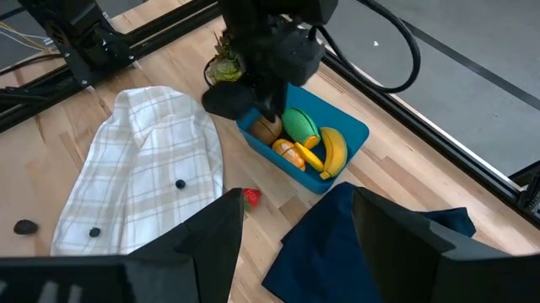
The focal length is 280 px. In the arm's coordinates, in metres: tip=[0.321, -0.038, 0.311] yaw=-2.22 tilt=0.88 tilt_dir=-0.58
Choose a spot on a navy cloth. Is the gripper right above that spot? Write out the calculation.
Navy cloth: pixel (317, 273)
Going straight down, the gripper lands at: (303, 277)
Error right in the image ≈ 0.021 m
Error up in the image ≈ 0.004 m
Image right, in the arm's axes = (cos(yaw), sin(yaw)) = (cos(-2.22), sin(-2.22)) = (-0.605, -0.797)
Image up, in the arm's axes = (-sin(yaw), cos(yaw)) = (0.797, -0.605)
Move = error right * image right + error up * image up = 0.021 * (-0.605, -0.797) + 0.004 * (0.797, -0.605) = (-0.010, -0.019) m
Goal = tip + move = (0.321, -0.038) + (-0.010, -0.019) = (0.311, -0.057) m
Distance to move = sqrt((-0.010)^2 + (-0.019)^2) = 0.021 m
Lined up (within 0.02 m)? 0.021 >= 0.02, so no
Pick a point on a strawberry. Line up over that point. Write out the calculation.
Strawberry: pixel (251, 194)
Going straight down, the gripper lands at: (303, 277)
Error right in the image ≈ -0.074 m
Error up in the image ≈ 0.117 m
Image right, in the arm's axes = (cos(yaw), sin(yaw)) = (cos(-2.22), sin(-2.22)) = (-0.605, -0.797)
Image up, in the arm's axes = (-sin(yaw), cos(yaw)) = (0.797, -0.605)
Move = error right * image right + error up * image up = -0.074 * (-0.605, -0.797) + 0.117 * (0.797, -0.605) = (0.138, -0.012) m
Goal = tip + move = (0.321, -0.038) + (0.138, -0.012) = (0.459, -0.050) m
Distance to move = sqrt(0.138^2 + (-0.012)^2) = 0.139 m
Lined up to begin with (within 0.02 m)? 0.139 >= 0.02, so no
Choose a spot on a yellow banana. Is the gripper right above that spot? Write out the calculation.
Yellow banana: pixel (332, 137)
Going straight down, the gripper lands at: (303, 277)
Error right in the image ≈ 0.059 m
Error up in the image ≈ 0.212 m
Image right, in the arm's axes = (cos(yaw), sin(yaw)) = (cos(-2.22), sin(-2.22)) = (-0.605, -0.797)
Image up, in the arm's axes = (-sin(yaw), cos(yaw)) = (0.797, -0.605)
Move = error right * image right + error up * image up = 0.059 * (-0.605, -0.797) + 0.212 * (0.797, -0.605) = (0.133, -0.175) m
Goal = tip + move = (0.321, -0.038) + (0.133, -0.175) = (0.454, -0.213) m
Distance to move = sqrt(0.133^2 + (-0.175)^2) = 0.220 m
Lined up (within 0.02 m)? 0.220 >= 0.02, so no
